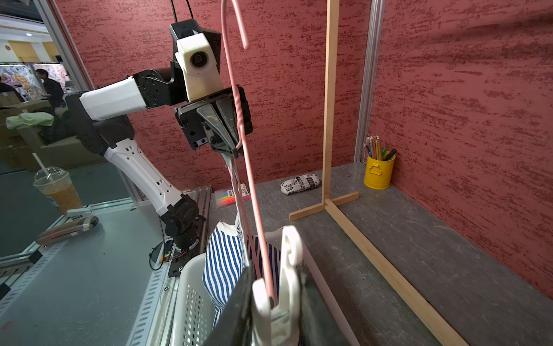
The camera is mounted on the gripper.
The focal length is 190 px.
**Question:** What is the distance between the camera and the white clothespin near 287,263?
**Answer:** The camera is 8.3 cm from the white clothespin near 287,263.

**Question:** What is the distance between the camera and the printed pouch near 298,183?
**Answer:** The camera is 76.7 cm from the printed pouch near 298,183.

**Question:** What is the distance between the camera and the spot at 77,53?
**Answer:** The camera is 58.5 cm from the spot at 77,53.

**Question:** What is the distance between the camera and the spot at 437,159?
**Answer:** The camera is 58.6 cm from the spot at 437,159.

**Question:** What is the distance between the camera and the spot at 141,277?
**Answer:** The camera is 51.6 cm from the spot at 141,277.

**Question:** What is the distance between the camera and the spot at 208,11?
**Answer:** The camera is 61.3 cm from the spot at 208,11.

